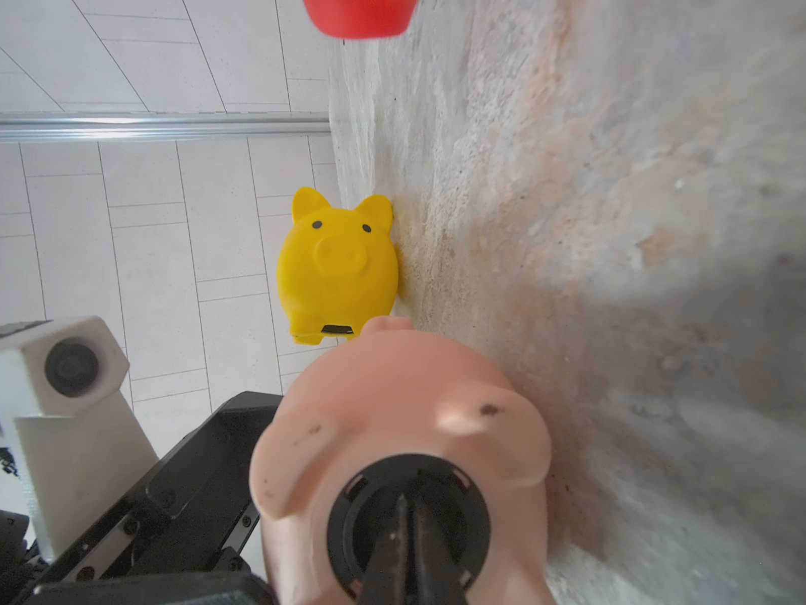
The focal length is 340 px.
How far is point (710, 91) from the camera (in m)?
0.06
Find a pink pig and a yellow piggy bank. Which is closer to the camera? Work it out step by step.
Pink pig: at (402, 391), depth ≈ 9.7 cm
Yellow piggy bank: at (339, 261), depth ≈ 25.1 cm
Comparison: 9.7 < 25.1
Closer: pink pig
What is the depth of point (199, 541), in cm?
16.6
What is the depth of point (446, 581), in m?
0.07
